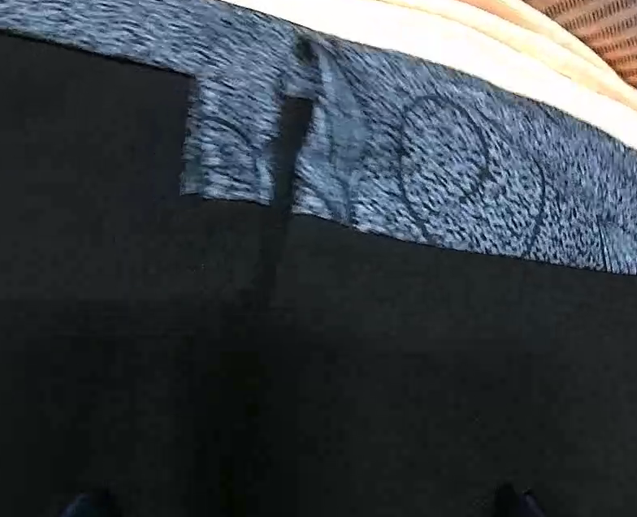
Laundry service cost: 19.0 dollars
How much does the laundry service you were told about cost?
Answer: The laundry service costs 19.0 dollars.
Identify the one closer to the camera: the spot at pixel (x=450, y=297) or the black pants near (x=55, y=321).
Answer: The closer one is the black pants near (x=55, y=321).
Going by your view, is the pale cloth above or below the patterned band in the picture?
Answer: Above
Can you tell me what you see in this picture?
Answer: I see a close-up of a black garment with a mottled grey-blue band along its upper edge, with some pale cloth and a brown textured surface in the top right corner.
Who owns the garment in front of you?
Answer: I can't tell from the photo who owns it.
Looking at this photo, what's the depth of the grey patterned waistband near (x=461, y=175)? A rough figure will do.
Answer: Somewhere near 13cm.
